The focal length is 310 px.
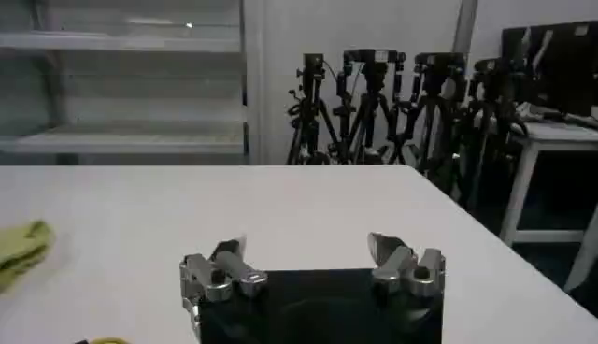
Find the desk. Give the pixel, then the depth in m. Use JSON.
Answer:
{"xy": [308, 210], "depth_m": 0.546}

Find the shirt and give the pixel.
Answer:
(23,248)

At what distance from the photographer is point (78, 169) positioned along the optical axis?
71.2 centimetres

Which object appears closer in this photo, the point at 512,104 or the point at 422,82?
the point at 512,104

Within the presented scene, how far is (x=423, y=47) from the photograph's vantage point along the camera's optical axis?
165.2 cm

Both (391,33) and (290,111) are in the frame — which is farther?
(391,33)

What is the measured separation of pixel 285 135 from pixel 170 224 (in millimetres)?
1251

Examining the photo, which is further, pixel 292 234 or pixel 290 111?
pixel 290 111

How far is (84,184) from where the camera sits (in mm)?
629

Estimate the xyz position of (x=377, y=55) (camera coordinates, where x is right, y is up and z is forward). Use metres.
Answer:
(0.299, 0.492, 1.241)

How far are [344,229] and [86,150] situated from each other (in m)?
1.091

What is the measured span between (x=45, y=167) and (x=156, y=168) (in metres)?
0.260

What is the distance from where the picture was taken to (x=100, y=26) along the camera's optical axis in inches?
54.02

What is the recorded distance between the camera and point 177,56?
4.585 ft

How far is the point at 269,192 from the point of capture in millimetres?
619

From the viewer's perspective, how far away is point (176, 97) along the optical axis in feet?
4.774

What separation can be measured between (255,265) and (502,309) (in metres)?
0.286

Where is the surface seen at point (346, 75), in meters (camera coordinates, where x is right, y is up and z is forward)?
(0.172, 0.407, 1.228)

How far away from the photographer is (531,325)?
0.313 m
